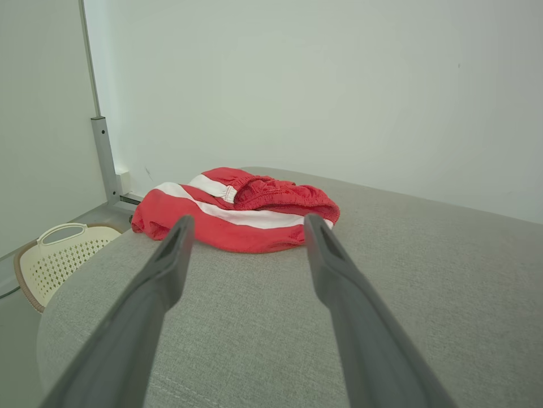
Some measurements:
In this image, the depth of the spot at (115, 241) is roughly 36.6 cm.
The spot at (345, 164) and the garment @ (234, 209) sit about 45.1 cm from each other.
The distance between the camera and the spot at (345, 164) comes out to 73.3 cm.
